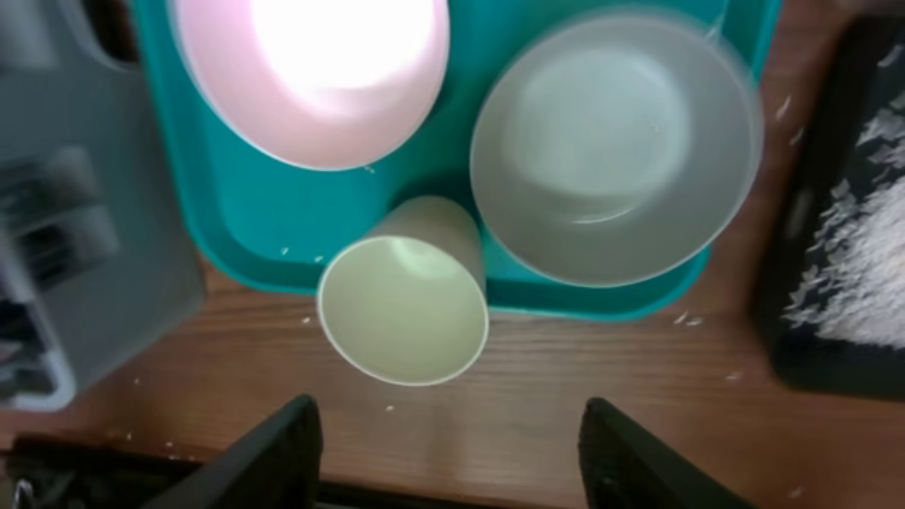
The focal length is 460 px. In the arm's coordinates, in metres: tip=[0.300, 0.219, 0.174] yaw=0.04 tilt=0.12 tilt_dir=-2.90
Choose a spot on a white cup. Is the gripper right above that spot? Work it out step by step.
White cup: at (403, 313)
Spot straight below the gripper: (482, 207)
Error right in the picture ≈ -0.039 m
Error up in the picture ≈ -0.058 m
Picture right, in the arm's axes = (cos(yaw), sin(yaw)) = (cos(0.04), sin(0.04)) = (0.999, 0.040)
Picture up, in the arm's axes = (-sin(yaw), cos(yaw)) = (-0.040, 0.999)
Move = error right × picture right + error up × picture up = -0.039 × (0.999, 0.040) + (-0.058) × (-0.040, 0.999) = (-0.037, -0.060) m
New position = tip + move = (0.300, 0.219) + (-0.037, -0.060) = (0.263, 0.159) m
Distance to move = √((-0.037)² + (-0.060)²) = 0.070 m
Lined up (within 0.02 m)? 0.070 ≥ 0.02, so no
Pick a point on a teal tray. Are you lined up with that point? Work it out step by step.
Teal tray: at (275, 214)
Spot straight below the gripper: (482, 207)
Error right in the picture ≈ -0.131 m
Error up in the picture ≈ -0.031 m
Picture right, in the arm's axes = (cos(yaw), sin(yaw)) = (cos(0.04), sin(0.04)) = (0.999, 0.040)
Picture up, in the arm's axes = (-sin(yaw), cos(yaw)) = (-0.040, 0.999)
Move = error right × picture right + error up × picture up = -0.131 × (0.999, 0.040) + (-0.031) × (-0.040, 0.999) = (-0.130, -0.036) m
New position = tip + move = (0.300, 0.219) + (-0.130, -0.036) = (0.170, 0.183) m
Distance to move = √((-0.130)² + (-0.036)²) = 0.135 m
Lined up (within 0.02 m)? 0.135 ≥ 0.02, so no
